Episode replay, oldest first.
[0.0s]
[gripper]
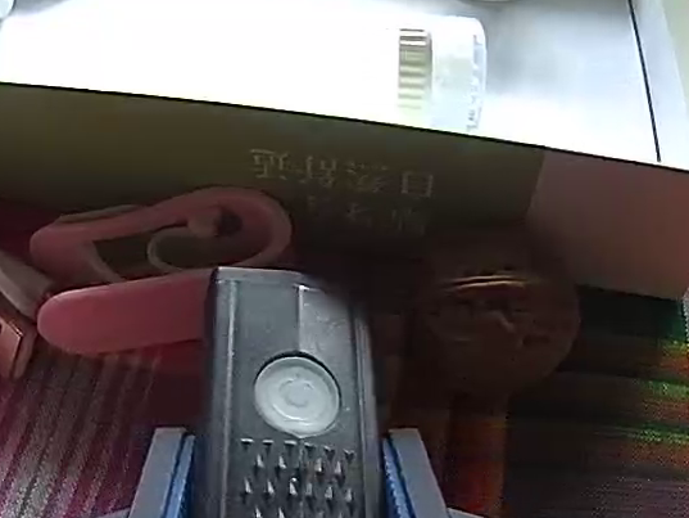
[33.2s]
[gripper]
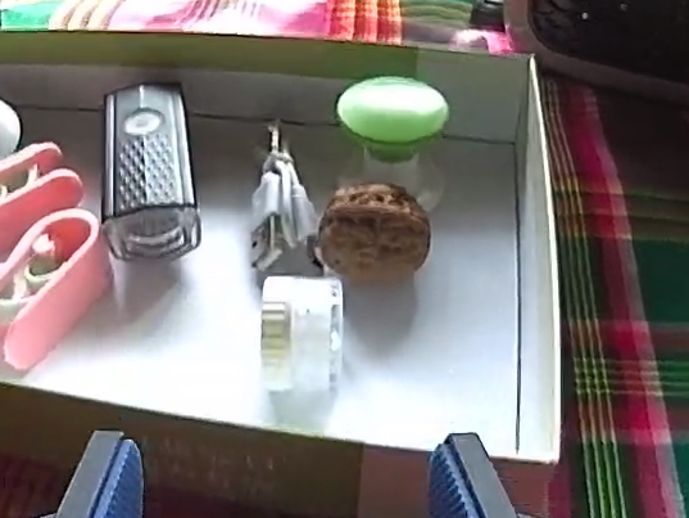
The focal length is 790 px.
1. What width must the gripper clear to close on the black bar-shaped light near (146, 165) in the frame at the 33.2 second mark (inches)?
1.0 inches.
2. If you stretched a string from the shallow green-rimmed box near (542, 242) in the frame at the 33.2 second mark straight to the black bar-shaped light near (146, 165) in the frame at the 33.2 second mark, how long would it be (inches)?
4.3 inches.
